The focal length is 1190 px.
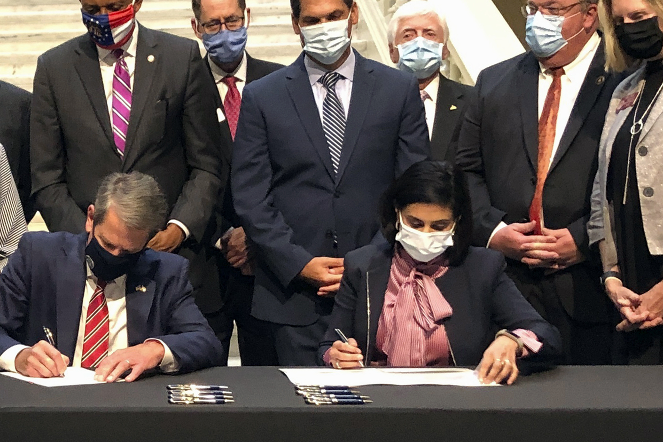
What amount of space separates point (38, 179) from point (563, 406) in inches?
82.0

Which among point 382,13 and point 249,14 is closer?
point 249,14

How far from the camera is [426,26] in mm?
4458

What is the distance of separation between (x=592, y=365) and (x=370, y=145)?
1.01 metres

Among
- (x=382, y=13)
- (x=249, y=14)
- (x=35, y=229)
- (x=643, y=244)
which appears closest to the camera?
(x=643, y=244)

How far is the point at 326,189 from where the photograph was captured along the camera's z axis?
12.3ft

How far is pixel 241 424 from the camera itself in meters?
2.42

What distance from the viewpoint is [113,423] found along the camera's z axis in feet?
7.92

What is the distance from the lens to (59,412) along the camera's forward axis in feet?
7.92

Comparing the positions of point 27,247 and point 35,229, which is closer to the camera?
point 27,247

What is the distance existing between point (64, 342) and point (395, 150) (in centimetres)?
125

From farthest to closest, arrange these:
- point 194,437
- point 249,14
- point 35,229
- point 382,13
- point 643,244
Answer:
point 382,13 → point 35,229 → point 249,14 → point 643,244 → point 194,437

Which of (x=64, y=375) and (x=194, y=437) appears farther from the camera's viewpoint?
(x=64, y=375)

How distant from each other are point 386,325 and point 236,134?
96 centimetres

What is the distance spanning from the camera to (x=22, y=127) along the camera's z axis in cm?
435

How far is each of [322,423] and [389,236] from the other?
96cm

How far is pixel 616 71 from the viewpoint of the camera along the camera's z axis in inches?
138

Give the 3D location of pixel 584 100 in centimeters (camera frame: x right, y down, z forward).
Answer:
(80, -38, 377)

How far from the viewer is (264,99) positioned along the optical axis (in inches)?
149

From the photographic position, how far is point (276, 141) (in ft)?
12.4

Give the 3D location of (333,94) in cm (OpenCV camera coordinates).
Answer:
(1, -41, 384)

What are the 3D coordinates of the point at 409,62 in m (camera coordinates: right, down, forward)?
(0.29, -0.59, 4.40)

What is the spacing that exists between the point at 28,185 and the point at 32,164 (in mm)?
389
